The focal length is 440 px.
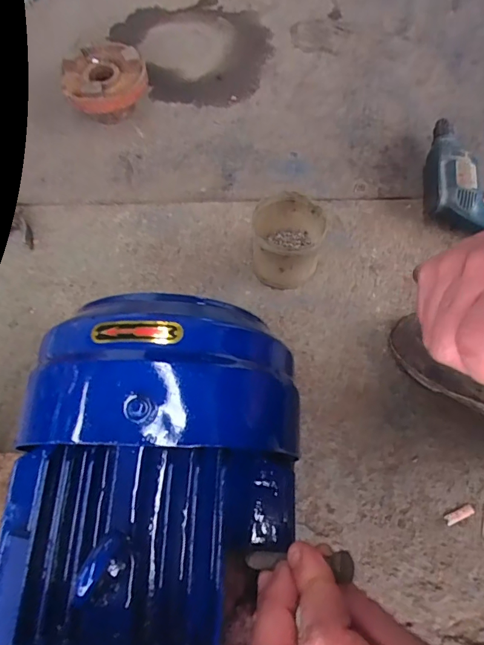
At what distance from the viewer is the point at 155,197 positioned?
2.549ft

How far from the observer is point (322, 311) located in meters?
0.672

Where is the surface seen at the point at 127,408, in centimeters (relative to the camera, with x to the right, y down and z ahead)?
(-6.8, 5.1, 25.9)

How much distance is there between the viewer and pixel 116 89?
78.8 cm

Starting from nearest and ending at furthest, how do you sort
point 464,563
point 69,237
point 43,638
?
point 43,638
point 464,563
point 69,237

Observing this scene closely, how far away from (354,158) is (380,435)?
0.502 meters

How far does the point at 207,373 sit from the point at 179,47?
3.064 ft

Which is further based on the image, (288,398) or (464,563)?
(464,563)

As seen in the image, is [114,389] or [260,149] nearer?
[114,389]

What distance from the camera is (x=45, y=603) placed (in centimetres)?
23.4

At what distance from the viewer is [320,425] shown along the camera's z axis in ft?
1.977

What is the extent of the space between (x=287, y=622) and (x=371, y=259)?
59.8 cm

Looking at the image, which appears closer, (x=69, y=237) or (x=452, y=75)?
(x=69, y=237)

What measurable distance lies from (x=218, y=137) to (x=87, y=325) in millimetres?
658

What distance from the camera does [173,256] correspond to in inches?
28.60

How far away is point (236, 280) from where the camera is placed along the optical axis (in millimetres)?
708

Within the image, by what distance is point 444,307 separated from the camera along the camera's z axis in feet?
0.858

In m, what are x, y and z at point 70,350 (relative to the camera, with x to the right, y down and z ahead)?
(-0.111, 0.018, 0.285)

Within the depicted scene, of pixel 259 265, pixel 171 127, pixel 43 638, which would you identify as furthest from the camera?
pixel 171 127

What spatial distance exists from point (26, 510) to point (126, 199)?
0.602 m

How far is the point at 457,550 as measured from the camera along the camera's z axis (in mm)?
535

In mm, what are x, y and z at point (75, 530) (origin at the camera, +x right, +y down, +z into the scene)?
(-95, 119, 250)

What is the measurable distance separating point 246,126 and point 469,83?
1.563 ft
